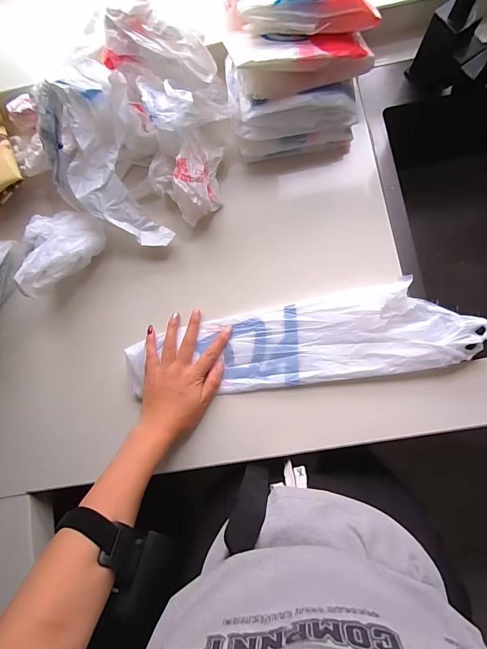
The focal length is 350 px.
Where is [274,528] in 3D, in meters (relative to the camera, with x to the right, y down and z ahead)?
(0.030, 0.194, 0.339)

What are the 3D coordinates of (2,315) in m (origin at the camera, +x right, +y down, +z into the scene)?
(-0.359, -0.013, 0.529)

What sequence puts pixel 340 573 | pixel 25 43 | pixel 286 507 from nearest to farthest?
pixel 340 573 → pixel 286 507 → pixel 25 43

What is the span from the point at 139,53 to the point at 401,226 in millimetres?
421

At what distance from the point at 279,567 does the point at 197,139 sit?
50.1 centimetres

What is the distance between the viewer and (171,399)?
1.514 ft

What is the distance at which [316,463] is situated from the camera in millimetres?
716

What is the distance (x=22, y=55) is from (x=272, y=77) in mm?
760

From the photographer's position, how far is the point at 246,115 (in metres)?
0.456

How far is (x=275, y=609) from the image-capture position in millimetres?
224

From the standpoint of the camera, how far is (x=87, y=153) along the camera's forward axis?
0.471 m

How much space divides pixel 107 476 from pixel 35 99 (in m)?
0.456

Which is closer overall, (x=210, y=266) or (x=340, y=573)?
(x=340, y=573)

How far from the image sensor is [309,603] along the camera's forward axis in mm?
224

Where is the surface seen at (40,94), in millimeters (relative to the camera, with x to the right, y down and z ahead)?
(-249, -283, 428)

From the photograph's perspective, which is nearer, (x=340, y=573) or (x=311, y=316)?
(x=340, y=573)

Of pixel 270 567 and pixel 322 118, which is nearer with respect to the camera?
pixel 270 567

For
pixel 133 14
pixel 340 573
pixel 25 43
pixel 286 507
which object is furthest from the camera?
pixel 25 43

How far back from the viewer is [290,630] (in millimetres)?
200

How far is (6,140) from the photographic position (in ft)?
1.742

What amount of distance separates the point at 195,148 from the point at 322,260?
26.9cm

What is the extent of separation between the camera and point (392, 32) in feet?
1.714

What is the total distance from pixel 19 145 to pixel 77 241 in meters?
0.223
